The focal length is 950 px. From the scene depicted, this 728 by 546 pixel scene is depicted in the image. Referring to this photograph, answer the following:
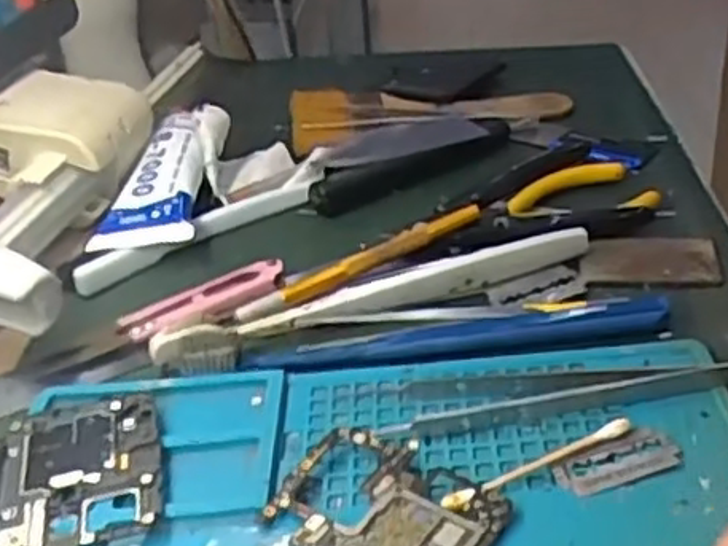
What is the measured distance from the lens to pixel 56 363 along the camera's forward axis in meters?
0.382

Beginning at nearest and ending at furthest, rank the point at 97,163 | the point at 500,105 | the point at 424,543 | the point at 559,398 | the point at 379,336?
the point at 424,543 → the point at 559,398 → the point at 379,336 → the point at 97,163 → the point at 500,105

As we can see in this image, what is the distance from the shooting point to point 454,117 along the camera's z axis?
1.730ft

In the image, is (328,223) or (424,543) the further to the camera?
(328,223)

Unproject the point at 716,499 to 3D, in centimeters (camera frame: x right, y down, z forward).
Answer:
(10.9, 7.1, 28.5)

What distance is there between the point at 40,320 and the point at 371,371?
0.122 m

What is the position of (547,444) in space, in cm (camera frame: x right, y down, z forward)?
(6.2, 5.8, 31.5)

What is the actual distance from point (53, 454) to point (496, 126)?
0.958 feet

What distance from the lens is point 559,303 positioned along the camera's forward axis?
380mm

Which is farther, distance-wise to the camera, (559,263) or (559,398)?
(559,263)

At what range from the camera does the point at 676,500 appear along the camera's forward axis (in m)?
0.287

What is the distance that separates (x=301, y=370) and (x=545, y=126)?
0.240 m

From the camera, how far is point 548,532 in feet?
0.927

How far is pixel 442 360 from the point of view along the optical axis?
357mm

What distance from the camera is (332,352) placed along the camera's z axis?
0.367m

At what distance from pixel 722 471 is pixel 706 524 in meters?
0.023

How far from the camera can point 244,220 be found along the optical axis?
463 millimetres

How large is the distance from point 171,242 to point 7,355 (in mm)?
81

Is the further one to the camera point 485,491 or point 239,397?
point 239,397

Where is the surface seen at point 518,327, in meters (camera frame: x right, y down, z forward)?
(0.060, 0.021, 0.362)

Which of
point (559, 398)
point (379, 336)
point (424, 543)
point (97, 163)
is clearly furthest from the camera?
point (97, 163)

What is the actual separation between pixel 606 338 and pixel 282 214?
181 mm

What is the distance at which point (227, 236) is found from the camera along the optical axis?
1.506ft
